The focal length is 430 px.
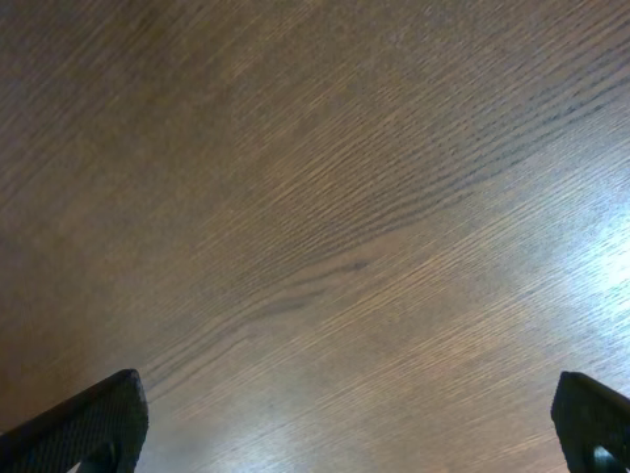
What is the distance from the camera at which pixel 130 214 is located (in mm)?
286

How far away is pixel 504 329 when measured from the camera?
0.270 meters

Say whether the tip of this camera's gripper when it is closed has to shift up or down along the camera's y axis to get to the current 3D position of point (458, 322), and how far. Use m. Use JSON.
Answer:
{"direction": "down", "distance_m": 0.022}

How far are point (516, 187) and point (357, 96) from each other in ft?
0.346

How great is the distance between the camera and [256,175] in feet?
0.862

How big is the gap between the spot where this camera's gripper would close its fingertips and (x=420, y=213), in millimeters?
175

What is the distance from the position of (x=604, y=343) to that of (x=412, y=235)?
0.484ft

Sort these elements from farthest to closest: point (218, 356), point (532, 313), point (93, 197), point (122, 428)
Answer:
point (218, 356), point (93, 197), point (532, 313), point (122, 428)

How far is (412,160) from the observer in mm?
243

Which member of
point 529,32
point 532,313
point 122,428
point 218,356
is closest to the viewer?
point 122,428

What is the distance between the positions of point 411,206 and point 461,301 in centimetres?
7.2

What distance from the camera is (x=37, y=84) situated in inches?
10.47

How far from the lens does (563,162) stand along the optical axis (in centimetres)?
22.9

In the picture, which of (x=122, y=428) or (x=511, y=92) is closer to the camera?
(x=122, y=428)

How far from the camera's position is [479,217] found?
24.8 centimetres

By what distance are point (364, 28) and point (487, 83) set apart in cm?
7.3

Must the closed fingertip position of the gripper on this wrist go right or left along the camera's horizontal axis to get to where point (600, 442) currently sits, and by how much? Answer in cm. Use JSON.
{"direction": "right", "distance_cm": 4.5}

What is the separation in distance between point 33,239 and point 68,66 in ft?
0.399

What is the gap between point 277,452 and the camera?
1.116 feet

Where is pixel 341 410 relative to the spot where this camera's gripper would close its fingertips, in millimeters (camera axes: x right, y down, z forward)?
(12, 95, 221)

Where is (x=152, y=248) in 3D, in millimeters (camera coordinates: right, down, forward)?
(-106, 8, 293)

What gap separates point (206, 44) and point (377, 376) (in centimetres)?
23.8

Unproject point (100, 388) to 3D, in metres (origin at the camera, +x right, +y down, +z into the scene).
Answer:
(-0.040, 0.029, 0.084)

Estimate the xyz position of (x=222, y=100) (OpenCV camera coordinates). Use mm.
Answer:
(-52, -78, 250)

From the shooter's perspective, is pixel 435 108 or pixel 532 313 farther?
pixel 532 313

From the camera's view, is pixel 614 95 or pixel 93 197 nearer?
pixel 614 95

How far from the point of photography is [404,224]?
0.257 metres
